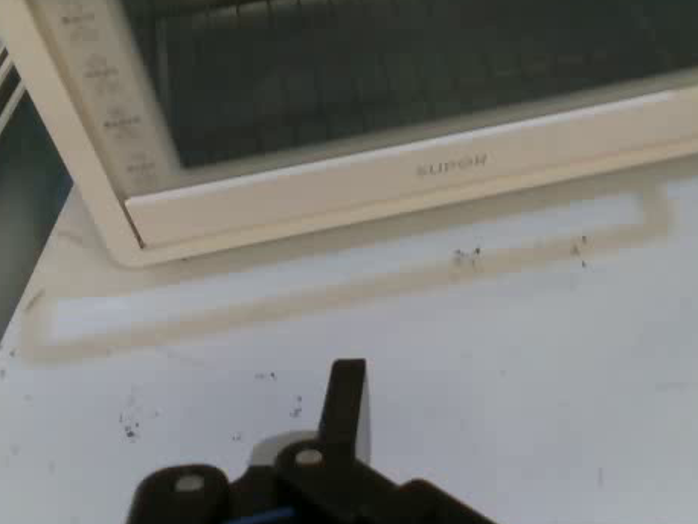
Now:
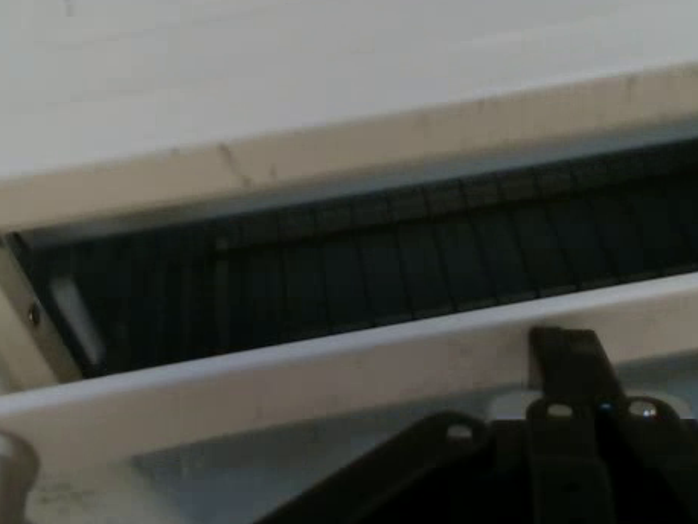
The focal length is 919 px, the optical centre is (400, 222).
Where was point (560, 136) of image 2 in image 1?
out of view
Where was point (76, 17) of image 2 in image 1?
out of view
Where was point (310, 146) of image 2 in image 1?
out of view
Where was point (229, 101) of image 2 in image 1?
out of view
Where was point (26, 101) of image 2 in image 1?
out of view
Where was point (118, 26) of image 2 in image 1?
out of view
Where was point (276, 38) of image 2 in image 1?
out of view
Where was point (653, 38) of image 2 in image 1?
out of view
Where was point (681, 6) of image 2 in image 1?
out of view
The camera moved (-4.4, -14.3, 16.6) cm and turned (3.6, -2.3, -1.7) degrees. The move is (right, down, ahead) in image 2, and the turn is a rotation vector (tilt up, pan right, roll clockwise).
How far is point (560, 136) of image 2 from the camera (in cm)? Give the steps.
In image 1: out of view, so can't triangulate
Estimated depth: about 23.3 cm
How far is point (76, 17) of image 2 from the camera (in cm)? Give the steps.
In image 1: out of view, so can't triangulate
Estimated depth: about 26.1 cm
